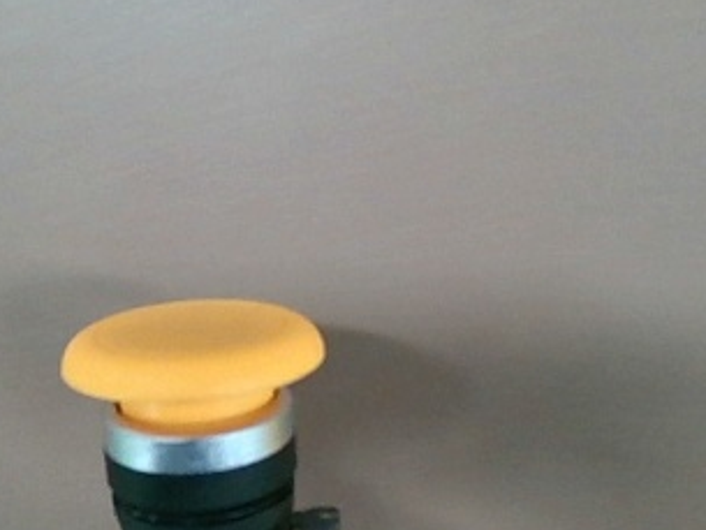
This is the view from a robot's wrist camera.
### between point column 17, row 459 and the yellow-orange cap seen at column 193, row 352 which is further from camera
point column 17, row 459

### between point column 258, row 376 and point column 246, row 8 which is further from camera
point column 246, row 8

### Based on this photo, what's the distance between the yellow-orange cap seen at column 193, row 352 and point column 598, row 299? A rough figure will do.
92 millimeters

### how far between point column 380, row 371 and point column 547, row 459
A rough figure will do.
40 millimeters

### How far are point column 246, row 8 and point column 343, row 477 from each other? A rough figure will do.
99 millimeters

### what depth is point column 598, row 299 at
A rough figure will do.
187 millimeters

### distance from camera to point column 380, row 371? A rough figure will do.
188 millimeters

